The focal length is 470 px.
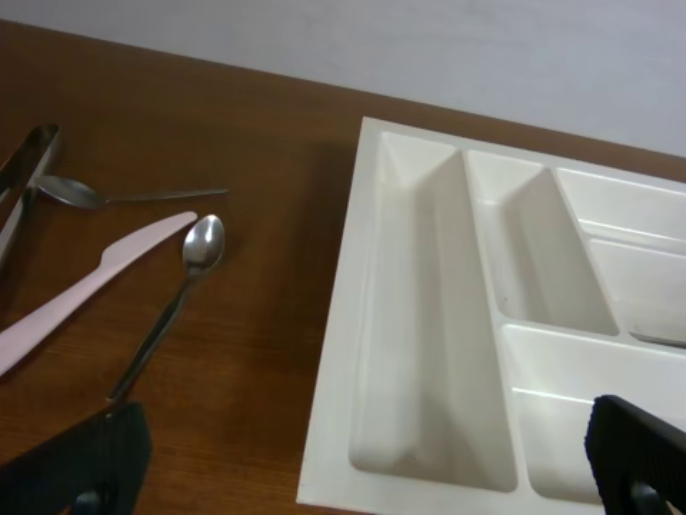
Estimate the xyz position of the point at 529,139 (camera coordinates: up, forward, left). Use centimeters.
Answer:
(14.7, 56.6, -23.4)

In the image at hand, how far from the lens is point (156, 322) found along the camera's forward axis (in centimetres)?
28.1

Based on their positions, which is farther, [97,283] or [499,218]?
[499,218]

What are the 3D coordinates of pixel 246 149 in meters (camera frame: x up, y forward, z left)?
(0.101, 0.442, 0.090)

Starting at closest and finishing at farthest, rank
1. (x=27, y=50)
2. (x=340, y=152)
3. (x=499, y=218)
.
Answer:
(x=499, y=218), (x=340, y=152), (x=27, y=50)

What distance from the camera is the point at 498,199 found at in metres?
0.424

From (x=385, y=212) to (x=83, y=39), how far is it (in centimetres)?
44.3

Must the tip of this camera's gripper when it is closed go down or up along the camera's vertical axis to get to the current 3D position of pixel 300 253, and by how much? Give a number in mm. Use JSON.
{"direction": "up", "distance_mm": 37}

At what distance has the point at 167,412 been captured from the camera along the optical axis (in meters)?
0.241

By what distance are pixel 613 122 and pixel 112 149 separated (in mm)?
589

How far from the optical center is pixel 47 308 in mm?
272

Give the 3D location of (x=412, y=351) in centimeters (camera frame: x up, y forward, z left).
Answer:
(-5.9, 29.3, -4.4)

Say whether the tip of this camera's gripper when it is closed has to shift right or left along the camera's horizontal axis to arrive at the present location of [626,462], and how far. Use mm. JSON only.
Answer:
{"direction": "right", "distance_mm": 45}

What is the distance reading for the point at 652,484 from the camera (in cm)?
7.3

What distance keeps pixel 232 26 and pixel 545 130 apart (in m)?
0.413

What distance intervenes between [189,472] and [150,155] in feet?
0.929

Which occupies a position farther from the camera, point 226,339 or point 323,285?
point 323,285

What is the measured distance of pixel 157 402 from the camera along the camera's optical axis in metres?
0.244

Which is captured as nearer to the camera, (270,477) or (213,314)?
(270,477)

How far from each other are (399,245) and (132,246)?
7.60 inches

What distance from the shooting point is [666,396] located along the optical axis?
0.888 ft

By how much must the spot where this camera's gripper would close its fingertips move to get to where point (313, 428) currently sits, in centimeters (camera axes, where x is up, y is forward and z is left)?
(-3.6, 9.5, 1.7)

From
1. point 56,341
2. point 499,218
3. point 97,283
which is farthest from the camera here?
point 499,218

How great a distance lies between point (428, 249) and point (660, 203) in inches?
9.31

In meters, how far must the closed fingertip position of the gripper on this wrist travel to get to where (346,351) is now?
0.126

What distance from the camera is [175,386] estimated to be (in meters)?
0.252

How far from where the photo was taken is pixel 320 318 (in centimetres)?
30.2
